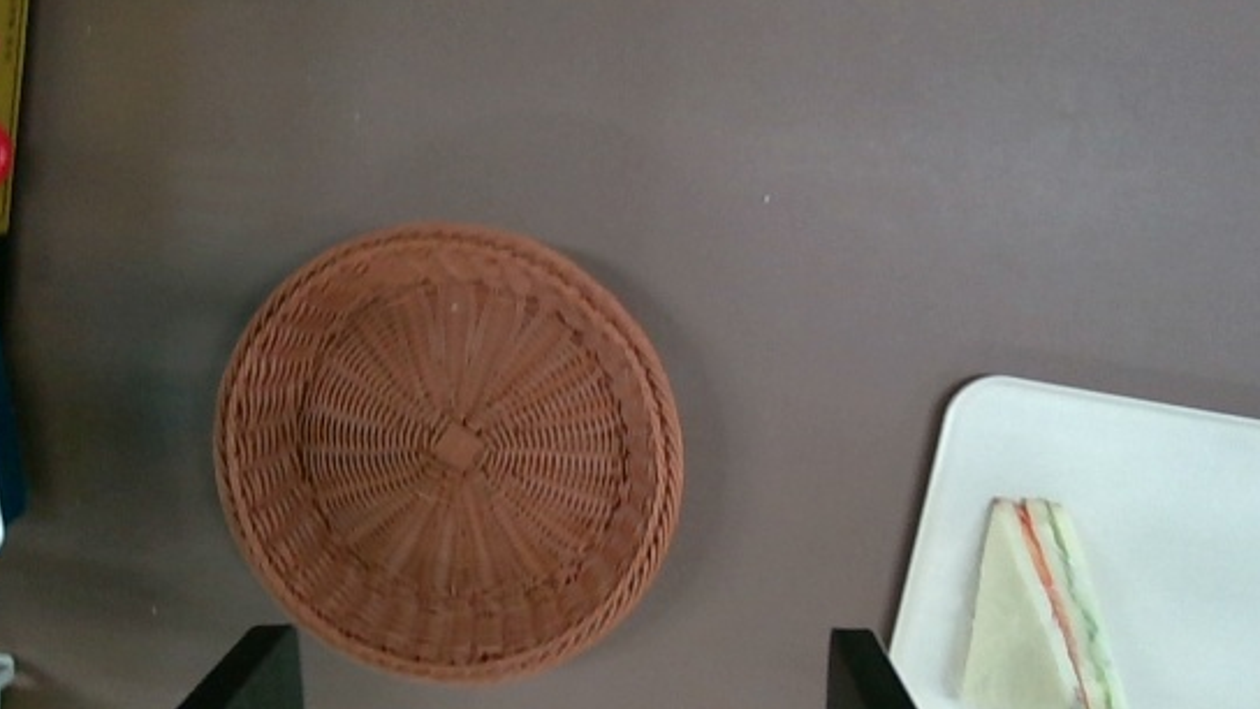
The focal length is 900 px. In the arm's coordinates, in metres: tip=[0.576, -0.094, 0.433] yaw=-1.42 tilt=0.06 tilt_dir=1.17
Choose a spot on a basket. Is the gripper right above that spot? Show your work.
Basket: at (450, 446)
Where the gripper would land: (646, 356)
Offset right in the picture ~ -0.130 m
Offset up in the picture ~ -0.065 m
Picture right, in the arm's axes = (cos(yaw), sin(yaw)) = (cos(-1.42), sin(-1.42)) = (0.150, -0.989)
Picture up, in the arm's axes = (-sin(yaw), cos(yaw)) = (0.989, 0.150)
Move = offset right * picture right + offset up * picture up = -0.130 * (0.150, -0.989) + (-0.065) * (0.989, 0.150) = (-0.084, 0.119) m
New position = tip + move = (0.576, -0.094) + (-0.084, 0.119) = (0.492, 0.025) m
Distance to move = sqrt((-0.084)**2 + 0.119**2) = 0.146 m
Lined up (within 0.02 m)? 0.146 >= 0.02, so no
